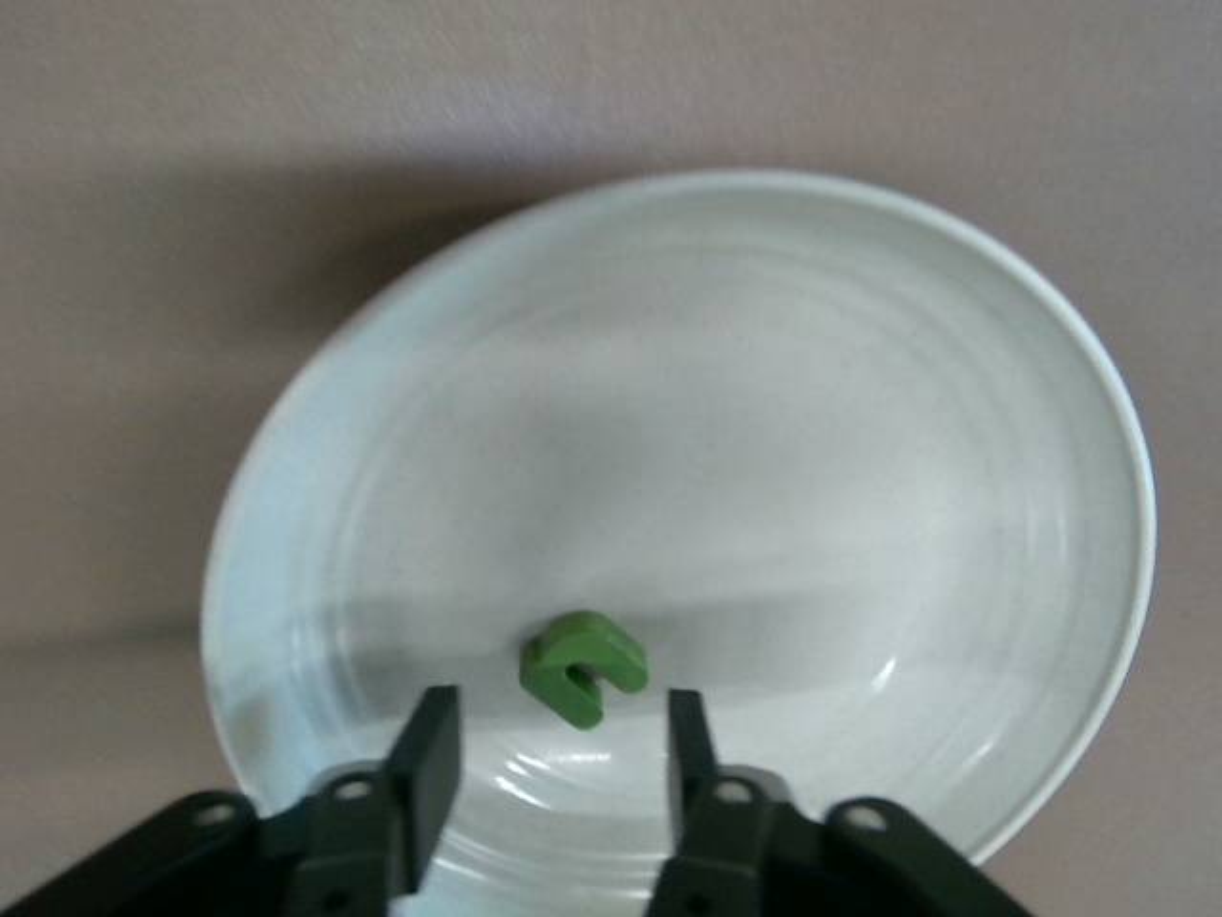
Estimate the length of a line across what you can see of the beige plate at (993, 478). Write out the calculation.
Actual span ≈ 18.8 cm
Edge pixels: (203, 615), (1150, 469)
Span in the image = √((1150 - 203)² + (615 - 469)²) = 958 px
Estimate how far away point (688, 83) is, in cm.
13.7
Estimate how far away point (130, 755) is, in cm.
17.8
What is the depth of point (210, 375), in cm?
14.7
